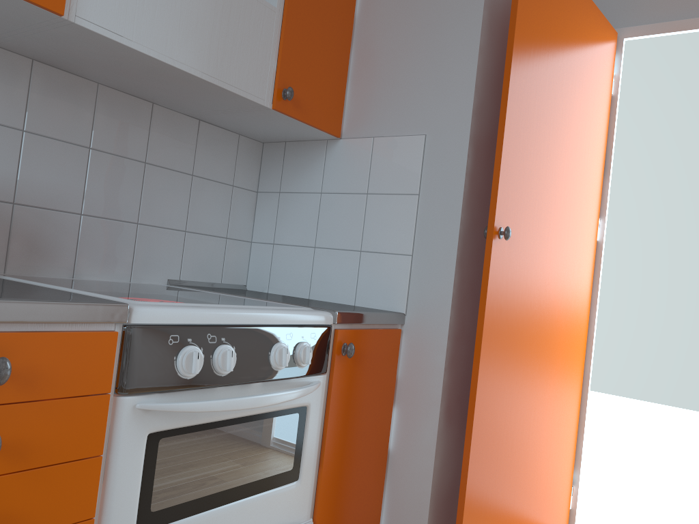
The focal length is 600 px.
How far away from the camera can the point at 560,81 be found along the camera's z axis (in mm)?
1974

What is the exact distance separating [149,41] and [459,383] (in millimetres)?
1275

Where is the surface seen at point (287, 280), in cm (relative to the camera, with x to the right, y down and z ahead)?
(-15, 9, 211)

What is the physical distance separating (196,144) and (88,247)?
0.51 metres

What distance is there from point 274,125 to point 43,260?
807mm

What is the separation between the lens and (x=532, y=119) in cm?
183

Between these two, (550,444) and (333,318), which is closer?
(333,318)

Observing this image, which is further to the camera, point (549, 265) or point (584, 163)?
point (584, 163)

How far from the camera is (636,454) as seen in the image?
863cm

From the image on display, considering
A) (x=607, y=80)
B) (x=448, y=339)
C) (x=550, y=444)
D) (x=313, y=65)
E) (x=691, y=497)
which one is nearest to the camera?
(x=448, y=339)

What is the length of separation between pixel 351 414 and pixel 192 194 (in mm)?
890

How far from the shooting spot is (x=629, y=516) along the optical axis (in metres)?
6.03

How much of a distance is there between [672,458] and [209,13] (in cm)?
951

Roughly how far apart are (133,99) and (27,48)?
14.2 inches

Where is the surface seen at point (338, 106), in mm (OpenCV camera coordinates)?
(25, -492, 2004)

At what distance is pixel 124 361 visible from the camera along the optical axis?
1044 millimetres

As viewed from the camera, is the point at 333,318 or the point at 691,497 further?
the point at 691,497

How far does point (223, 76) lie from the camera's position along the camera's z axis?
1602 mm

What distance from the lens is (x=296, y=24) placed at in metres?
1.80

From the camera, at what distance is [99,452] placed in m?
1.01

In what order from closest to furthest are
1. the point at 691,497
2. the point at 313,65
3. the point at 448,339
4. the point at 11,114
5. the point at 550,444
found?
the point at 11,114
the point at 448,339
the point at 313,65
the point at 550,444
the point at 691,497

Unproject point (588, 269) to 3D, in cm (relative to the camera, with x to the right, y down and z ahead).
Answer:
(97, 6, 229)

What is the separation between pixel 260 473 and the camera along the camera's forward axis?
135 centimetres
